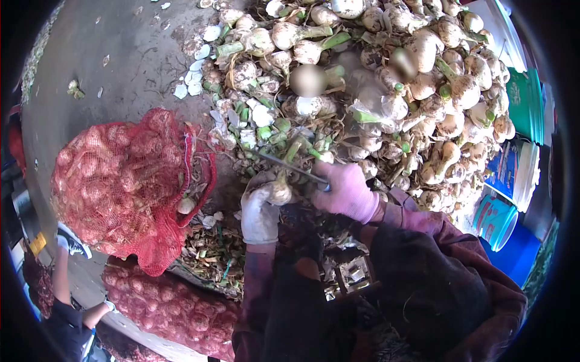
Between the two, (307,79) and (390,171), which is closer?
(307,79)

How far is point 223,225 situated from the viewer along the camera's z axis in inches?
18.21

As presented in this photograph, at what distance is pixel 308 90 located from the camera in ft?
0.972

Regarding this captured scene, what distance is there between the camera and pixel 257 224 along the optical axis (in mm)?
282

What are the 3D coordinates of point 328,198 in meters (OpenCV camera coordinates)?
(0.068, 0.034, 0.270)

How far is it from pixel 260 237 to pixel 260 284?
0.083 m

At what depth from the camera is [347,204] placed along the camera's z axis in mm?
256

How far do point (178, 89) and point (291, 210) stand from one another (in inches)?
15.78

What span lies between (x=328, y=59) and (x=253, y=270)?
1.329ft

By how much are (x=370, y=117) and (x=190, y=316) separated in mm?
710

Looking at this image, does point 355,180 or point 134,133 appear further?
point 134,133

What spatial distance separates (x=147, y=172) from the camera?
310 millimetres

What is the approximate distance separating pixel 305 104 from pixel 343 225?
335 millimetres

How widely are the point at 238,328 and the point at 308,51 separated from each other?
49.8cm

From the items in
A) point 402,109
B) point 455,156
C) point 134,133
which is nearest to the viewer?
point 402,109

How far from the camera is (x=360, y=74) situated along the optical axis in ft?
0.861

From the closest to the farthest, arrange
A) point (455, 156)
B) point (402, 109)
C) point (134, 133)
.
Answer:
point (402, 109), point (455, 156), point (134, 133)

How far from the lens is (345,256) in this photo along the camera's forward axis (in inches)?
20.44

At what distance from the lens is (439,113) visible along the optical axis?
18.8 cm

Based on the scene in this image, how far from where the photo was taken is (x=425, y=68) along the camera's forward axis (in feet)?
0.489

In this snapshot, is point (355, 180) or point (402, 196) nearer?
point (355, 180)

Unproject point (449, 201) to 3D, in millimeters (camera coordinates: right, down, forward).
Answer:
(578, 92, 441)

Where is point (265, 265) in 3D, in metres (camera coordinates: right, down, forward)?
(-0.028, 0.149, 0.280)
